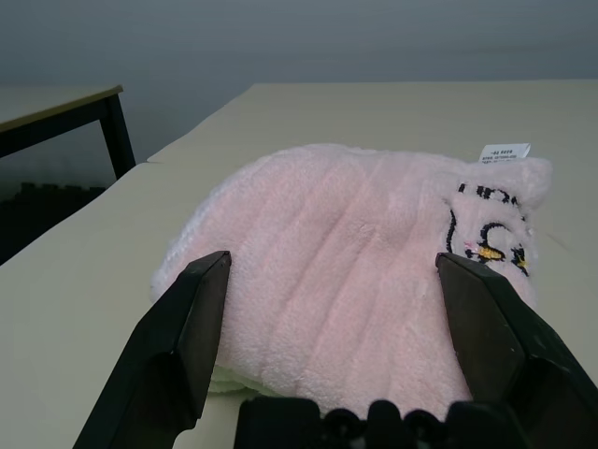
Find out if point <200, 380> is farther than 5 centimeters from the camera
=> Yes
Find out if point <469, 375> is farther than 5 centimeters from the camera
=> Yes
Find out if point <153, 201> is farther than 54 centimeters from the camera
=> No
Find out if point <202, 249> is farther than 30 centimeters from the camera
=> No
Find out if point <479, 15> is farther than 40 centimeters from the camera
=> Yes
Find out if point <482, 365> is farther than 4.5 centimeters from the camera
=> Yes
